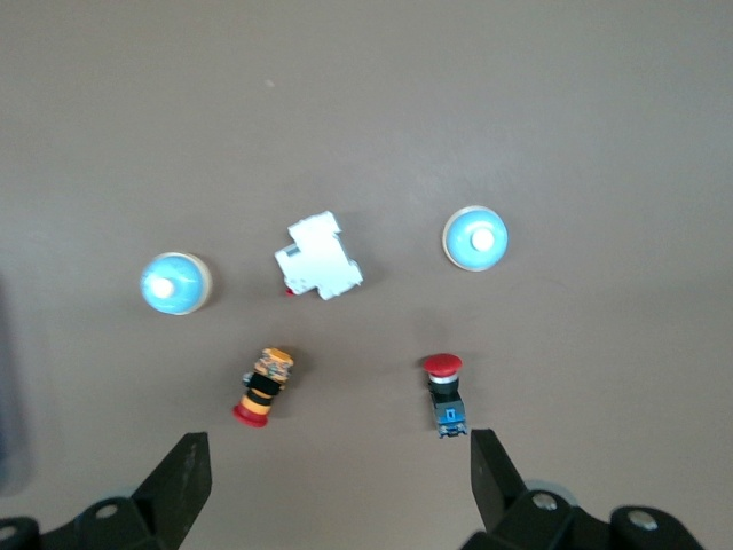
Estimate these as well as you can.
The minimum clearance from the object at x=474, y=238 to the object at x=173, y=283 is 235 mm.
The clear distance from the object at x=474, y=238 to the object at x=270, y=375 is 188 mm.
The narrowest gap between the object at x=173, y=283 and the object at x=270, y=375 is 76 mm.
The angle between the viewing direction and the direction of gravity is 7 deg.
